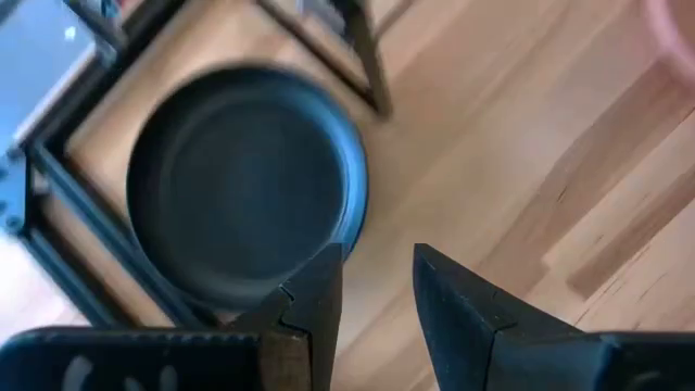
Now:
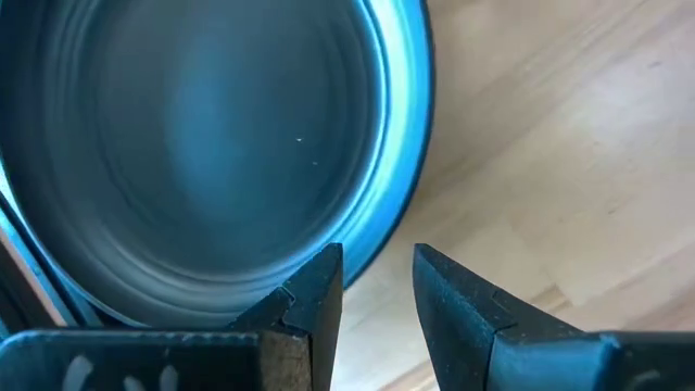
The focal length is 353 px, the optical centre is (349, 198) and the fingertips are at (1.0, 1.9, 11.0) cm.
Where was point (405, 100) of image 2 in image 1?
[354, 172]
